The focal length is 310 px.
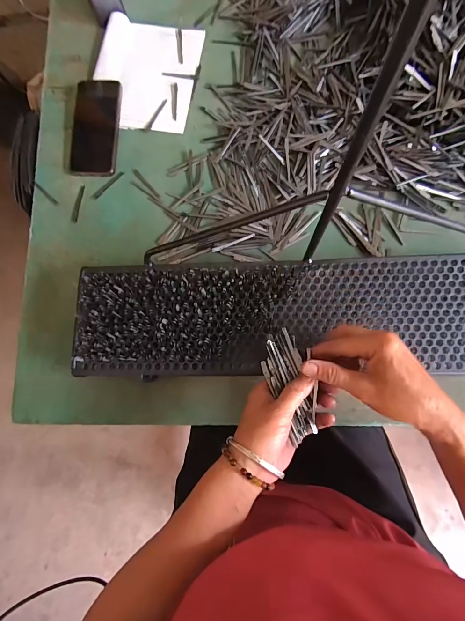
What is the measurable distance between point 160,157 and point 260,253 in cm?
23.8

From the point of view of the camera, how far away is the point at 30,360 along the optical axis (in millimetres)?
473

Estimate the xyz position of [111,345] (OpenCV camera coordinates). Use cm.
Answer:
(-15.4, 4.5, 39.1)

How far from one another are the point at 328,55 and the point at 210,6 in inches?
9.31

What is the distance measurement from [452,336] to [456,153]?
0.260 m

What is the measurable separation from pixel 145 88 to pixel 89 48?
5.93 inches

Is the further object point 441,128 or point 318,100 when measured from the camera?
point 318,100

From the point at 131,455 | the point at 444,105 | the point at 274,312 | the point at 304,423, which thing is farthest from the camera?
the point at 131,455

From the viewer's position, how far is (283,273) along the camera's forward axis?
1.259ft

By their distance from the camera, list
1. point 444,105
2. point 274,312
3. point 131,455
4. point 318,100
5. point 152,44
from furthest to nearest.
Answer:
point 131,455, point 152,44, point 318,100, point 444,105, point 274,312

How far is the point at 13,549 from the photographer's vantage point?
3.403ft

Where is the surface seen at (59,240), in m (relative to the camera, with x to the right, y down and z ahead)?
(-0.280, -0.114, 0.499)

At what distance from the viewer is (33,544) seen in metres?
1.040

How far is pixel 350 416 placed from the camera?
414 millimetres

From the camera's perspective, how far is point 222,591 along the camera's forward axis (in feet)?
0.787

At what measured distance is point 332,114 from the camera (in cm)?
47.4

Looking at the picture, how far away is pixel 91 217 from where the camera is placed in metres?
0.506

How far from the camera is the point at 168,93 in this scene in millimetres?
527

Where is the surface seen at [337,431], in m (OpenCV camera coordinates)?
(0.153, 0.176, 0.449)

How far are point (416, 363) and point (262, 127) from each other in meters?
0.419

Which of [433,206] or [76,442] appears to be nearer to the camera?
[433,206]

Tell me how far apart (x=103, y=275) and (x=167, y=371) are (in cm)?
15.0

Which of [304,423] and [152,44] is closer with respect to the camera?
[304,423]
